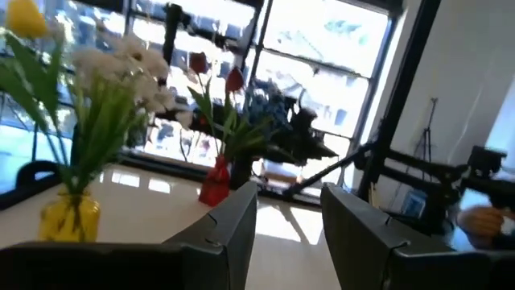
sideways offset of the yellow vase from fingertips:
Left 23.5 cm.
the yellow tulip left-right relation to gripper:
Left.
forward gap from the jaw tips along the tool axis to the yellow vase:
16.2 cm.
Up/down to aim the fingers at the yellow tulip (camera frame):
Up.
